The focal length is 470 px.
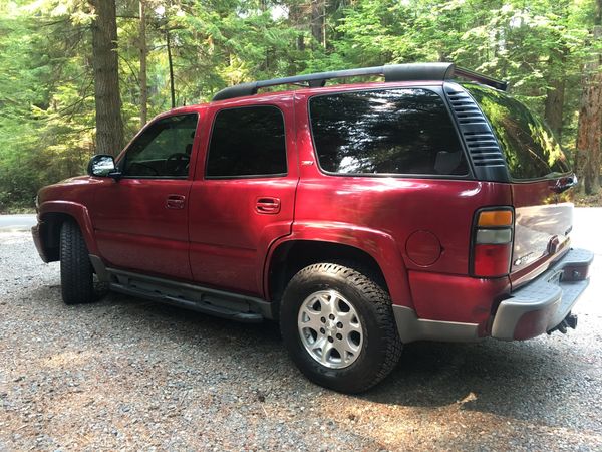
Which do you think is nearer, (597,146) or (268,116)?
(268,116)

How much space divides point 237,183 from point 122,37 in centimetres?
1064

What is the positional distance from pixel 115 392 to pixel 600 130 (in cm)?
1573

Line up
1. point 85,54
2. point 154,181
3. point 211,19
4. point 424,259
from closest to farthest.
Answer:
point 424,259 < point 154,181 < point 211,19 < point 85,54

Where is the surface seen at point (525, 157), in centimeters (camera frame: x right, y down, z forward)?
(138, -42, 289)

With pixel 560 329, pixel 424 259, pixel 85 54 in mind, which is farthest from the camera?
pixel 85 54

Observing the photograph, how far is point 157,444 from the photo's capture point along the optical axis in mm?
2498

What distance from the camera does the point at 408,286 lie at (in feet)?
8.79

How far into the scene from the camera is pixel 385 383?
314 cm

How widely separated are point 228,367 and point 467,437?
1686 mm

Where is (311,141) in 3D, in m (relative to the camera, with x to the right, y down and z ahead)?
(0.07, -0.57, 3.16)

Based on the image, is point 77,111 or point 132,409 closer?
point 132,409

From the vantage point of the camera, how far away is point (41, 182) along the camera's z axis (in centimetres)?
1616

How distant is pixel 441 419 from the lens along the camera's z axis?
270 centimetres

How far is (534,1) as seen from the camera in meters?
11.9

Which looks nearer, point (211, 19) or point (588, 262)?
point (588, 262)

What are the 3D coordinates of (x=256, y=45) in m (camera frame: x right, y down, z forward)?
(-1.08, -4.35, 11.32)

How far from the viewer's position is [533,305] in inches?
97.1

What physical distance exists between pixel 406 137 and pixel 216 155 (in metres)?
1.58

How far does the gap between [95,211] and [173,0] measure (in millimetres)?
7730

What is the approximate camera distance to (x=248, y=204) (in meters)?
3.34

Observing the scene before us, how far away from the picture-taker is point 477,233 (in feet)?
8.07

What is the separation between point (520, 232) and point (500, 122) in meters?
0.70
